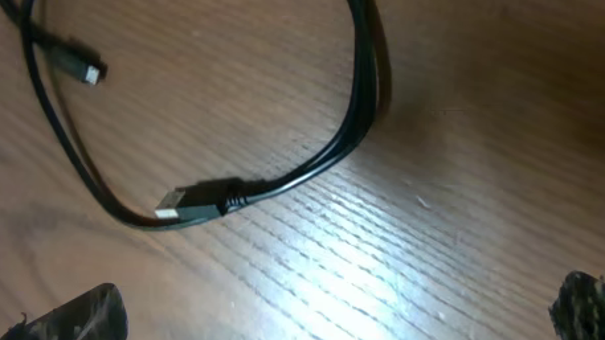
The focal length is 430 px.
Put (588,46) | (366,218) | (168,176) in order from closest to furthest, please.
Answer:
(588,46), (366,218), (168,176)

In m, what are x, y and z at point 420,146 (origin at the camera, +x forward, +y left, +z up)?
(0.149, -0.042, 0.008)

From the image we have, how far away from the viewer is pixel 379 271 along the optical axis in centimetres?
16.1

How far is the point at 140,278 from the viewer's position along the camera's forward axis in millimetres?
208

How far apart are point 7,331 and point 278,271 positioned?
0.18 m

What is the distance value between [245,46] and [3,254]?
18.6cm

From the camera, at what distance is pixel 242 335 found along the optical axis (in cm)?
18.9

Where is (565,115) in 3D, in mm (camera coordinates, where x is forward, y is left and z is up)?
(130, -83, 17)

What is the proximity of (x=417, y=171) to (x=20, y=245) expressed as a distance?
0.21 m

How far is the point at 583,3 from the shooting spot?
0.407 ft

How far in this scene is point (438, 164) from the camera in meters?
0.15

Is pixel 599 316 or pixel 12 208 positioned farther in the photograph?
pixel 12 208

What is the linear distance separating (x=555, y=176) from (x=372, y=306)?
80 millimetres

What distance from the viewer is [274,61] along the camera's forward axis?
0.545 ft

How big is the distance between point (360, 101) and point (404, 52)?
0.02 metres

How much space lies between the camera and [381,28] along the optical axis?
0.15 m

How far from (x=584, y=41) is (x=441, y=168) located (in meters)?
0.06

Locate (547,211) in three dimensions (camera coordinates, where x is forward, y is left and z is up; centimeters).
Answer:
(13.5, -8.0, -1.3)

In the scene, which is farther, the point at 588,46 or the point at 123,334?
the point at 588,46

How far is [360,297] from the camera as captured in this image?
16.5cm

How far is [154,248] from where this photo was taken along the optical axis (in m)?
0.20

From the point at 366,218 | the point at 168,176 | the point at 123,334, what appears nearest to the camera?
the point at 123,334

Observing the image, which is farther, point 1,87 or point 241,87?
point 1,87
